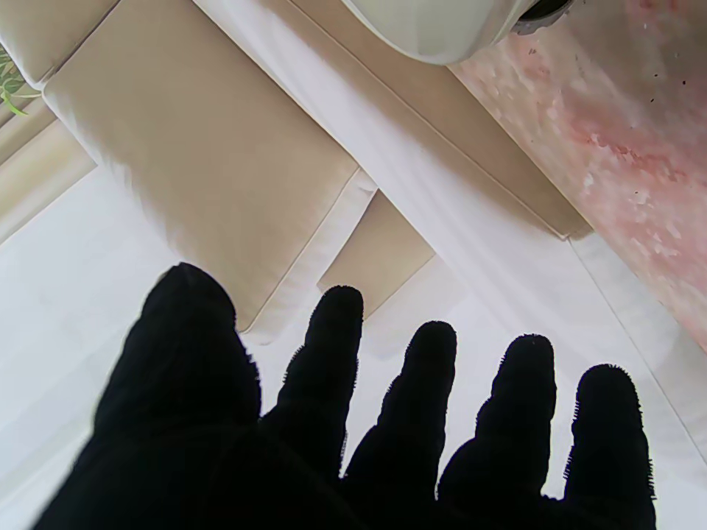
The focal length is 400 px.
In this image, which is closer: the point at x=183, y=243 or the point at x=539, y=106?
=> The point at x=539, y=106
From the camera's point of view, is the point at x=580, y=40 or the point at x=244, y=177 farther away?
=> The point at x=244, y=177
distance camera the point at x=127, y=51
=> 51.4 cm
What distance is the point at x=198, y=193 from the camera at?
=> 46.6 cm
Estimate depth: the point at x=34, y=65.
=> 51.2 cm
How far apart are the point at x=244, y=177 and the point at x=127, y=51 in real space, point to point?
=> 24.3 cm
